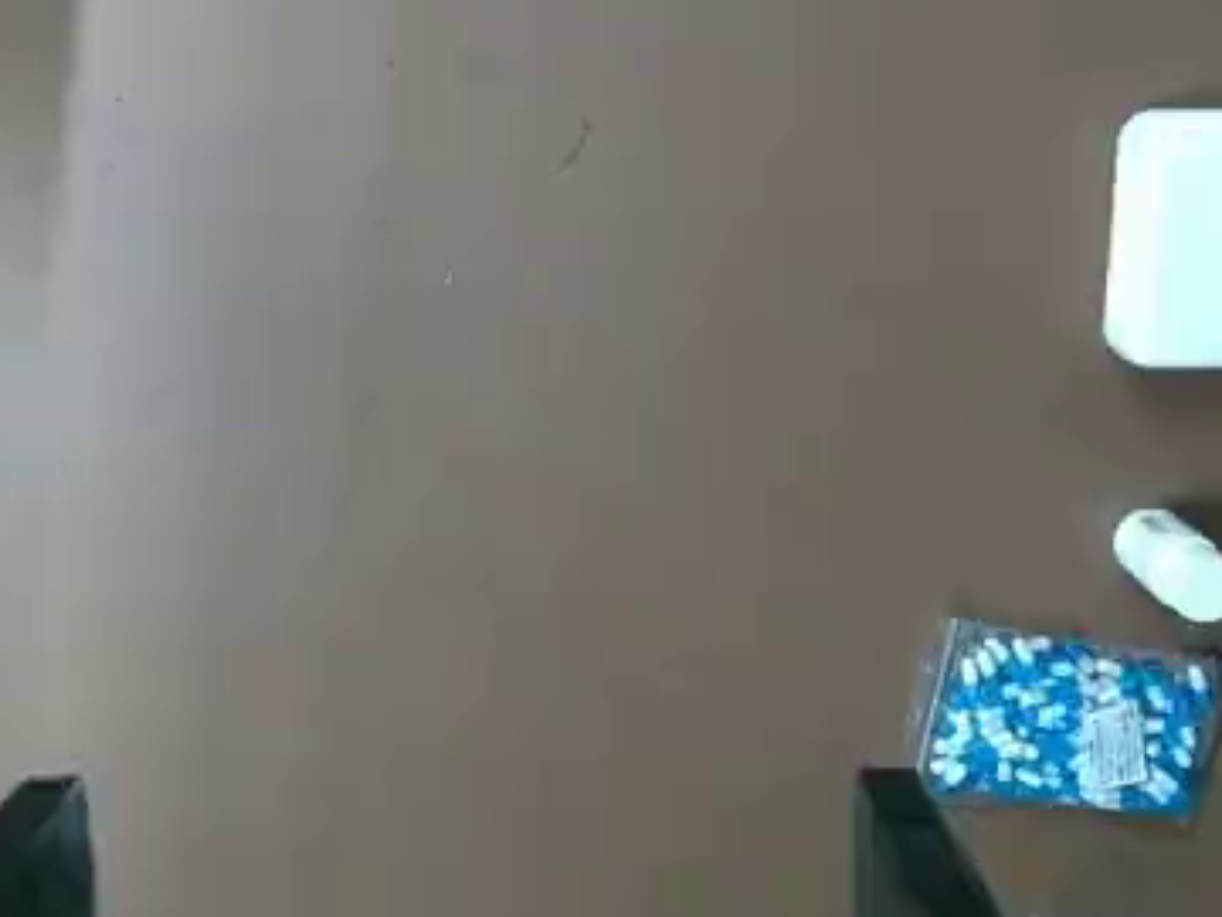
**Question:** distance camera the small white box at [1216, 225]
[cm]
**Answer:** 53.6 centimetres or so.

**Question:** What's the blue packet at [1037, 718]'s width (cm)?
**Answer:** About 8.1 centimetres, judging by the image.

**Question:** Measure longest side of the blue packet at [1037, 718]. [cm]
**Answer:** 13.9 centimetres end to end.

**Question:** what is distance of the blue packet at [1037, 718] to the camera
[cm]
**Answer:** It's about 61.1 centimetres away.

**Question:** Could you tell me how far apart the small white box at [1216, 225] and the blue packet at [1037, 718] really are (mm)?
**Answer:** Roughly 241 millimetres in a straight line.

